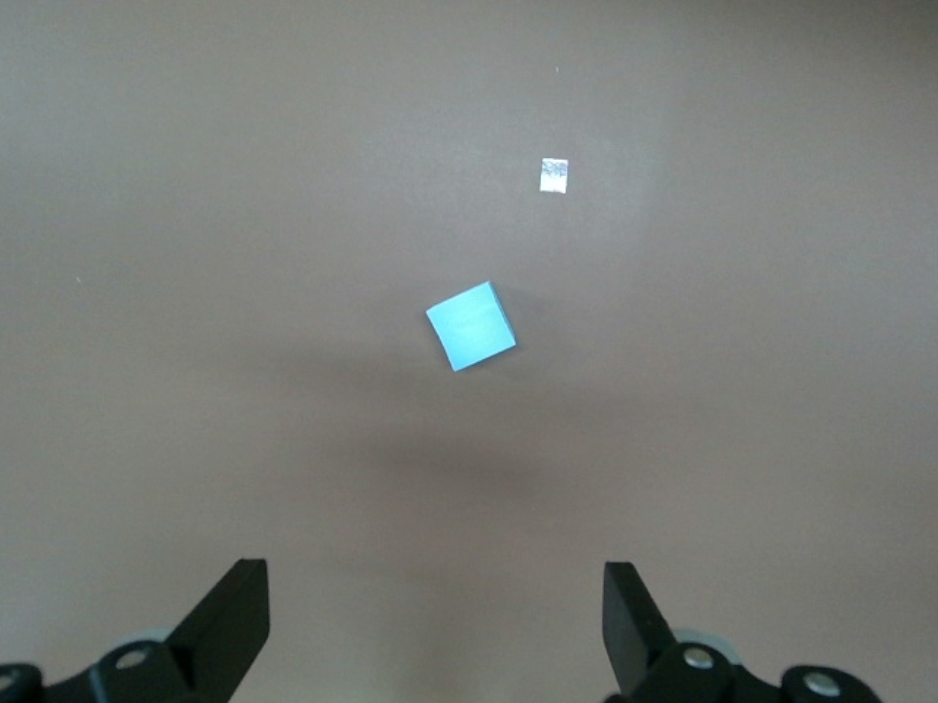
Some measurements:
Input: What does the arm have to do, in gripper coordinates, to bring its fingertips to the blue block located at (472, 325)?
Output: Right 0.9 centimeters / up 6.0 centimeters / forward 34.7 centimeters
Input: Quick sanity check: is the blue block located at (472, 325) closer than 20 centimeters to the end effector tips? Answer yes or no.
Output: No
